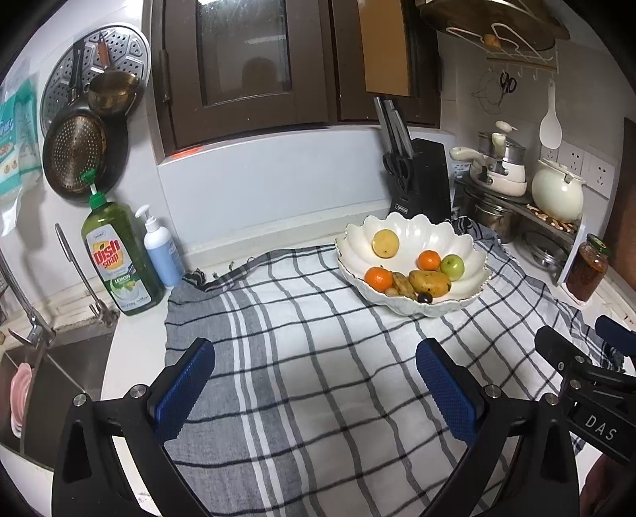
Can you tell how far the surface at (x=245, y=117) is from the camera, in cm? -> Estimated at 42.4 cm.
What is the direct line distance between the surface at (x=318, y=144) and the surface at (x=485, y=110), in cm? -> That's roughly 54.9 cm.
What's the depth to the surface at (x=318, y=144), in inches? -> About 18.7 in.
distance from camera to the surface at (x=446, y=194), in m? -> I'd estimate 0.517 m.
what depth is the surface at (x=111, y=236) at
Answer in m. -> 0.311 m.
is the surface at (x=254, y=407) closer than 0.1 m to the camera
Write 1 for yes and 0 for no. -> 0
